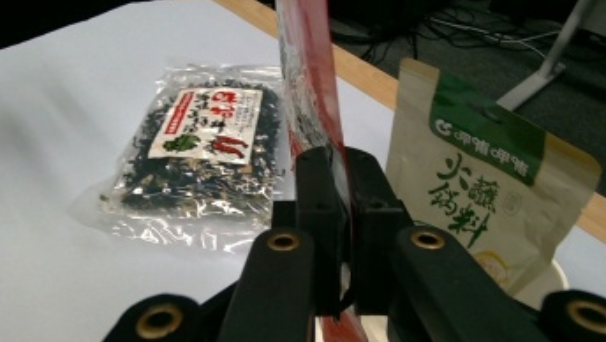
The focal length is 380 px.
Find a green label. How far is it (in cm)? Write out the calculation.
Pixel: (487, 129)
Endpoints: (433, 98), (539, 162)
Size in the image = √((539 - 433)² + (162 - 98)²) = 124 px
True size ≈ 7.0 cm
Distance = focal length × true size / size in the image = 380 × 7.0 / 124 = 21.5 cm
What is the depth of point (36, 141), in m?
0.426
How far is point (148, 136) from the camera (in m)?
0.398
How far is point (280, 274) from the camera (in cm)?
6.2
